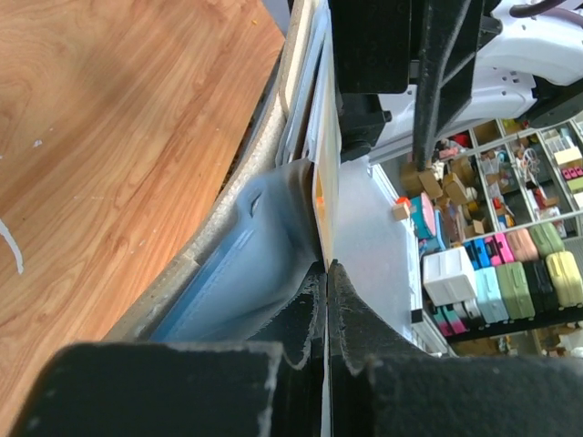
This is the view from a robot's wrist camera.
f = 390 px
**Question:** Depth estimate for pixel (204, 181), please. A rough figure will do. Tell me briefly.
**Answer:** 39 cm or so.

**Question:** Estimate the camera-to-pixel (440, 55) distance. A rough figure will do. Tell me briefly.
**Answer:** It's about 15 cm away.

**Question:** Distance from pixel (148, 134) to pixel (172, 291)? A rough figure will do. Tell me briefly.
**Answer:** The distance is about 29 cm.

